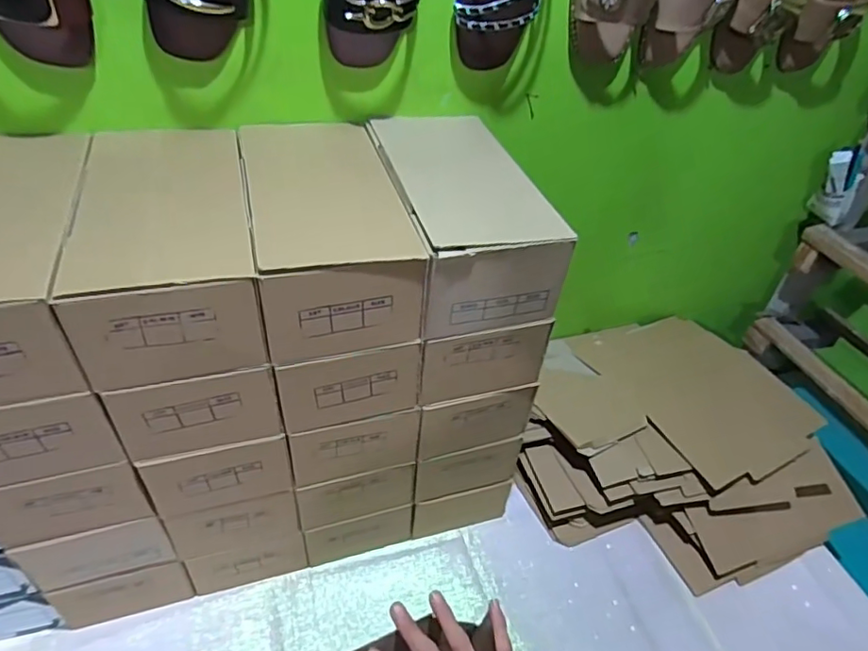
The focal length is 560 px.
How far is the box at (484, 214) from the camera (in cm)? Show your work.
Edges: (452, 117), (508, 327)
Real span ≈ 22.9 cm
Span in pixels = √((508 - 452)² + (327 - 117)²) = 217 px
Distance = focal length × real span / span in pixels = 560 × 22.9 / 217 = 59.1 cm
